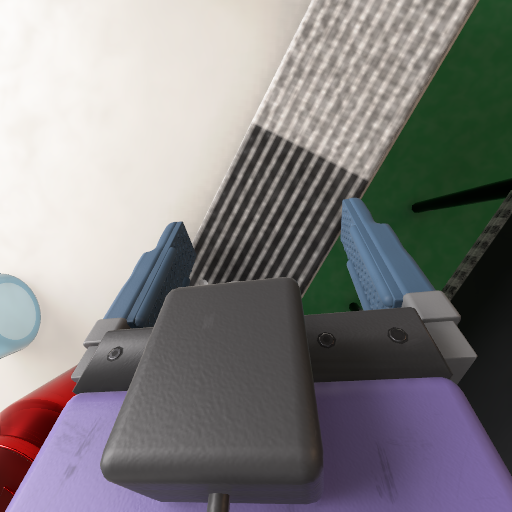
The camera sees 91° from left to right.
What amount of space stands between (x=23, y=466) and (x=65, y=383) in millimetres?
29

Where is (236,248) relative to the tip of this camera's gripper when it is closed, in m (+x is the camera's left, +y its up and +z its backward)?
(0.018, -0.011, -0.014)

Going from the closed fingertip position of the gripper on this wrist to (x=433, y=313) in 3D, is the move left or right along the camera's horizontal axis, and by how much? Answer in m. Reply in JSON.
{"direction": "right", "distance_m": 0.049}

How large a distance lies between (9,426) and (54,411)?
1.4 cm

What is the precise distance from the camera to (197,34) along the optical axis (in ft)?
0.593

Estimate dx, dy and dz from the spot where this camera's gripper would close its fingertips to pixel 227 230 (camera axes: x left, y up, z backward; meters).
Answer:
(0.024, 0.001, -0.014)

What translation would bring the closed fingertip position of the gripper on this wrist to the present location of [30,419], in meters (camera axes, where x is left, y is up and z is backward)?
(0.090, -0.079, 0.062)

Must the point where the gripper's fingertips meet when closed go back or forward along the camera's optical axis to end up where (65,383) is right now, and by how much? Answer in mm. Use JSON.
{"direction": "back", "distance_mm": 44}

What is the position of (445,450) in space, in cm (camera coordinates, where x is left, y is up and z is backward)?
(-3.4, -3.5, -4.5)

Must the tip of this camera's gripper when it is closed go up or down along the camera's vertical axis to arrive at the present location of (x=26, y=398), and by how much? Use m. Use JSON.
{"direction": "down", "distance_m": 0.076}

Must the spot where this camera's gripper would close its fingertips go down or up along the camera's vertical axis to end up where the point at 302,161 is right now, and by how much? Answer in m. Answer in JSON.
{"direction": "up", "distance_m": 0.044}

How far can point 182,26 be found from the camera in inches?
7.16

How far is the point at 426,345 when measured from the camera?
0.200 ft

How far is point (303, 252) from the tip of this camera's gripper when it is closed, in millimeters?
31

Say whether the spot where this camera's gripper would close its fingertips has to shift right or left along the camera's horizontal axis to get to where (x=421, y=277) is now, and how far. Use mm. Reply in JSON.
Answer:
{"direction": "right", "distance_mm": 54}

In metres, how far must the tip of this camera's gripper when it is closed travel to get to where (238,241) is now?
0.022

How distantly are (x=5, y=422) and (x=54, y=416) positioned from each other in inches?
0.71

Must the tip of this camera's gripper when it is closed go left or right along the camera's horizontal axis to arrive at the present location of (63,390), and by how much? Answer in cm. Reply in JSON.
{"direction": "left", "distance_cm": 8.7}

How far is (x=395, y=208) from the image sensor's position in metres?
0.858

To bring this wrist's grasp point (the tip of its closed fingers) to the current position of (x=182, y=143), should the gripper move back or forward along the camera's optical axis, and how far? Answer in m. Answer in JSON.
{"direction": "forward", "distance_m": 0.032}
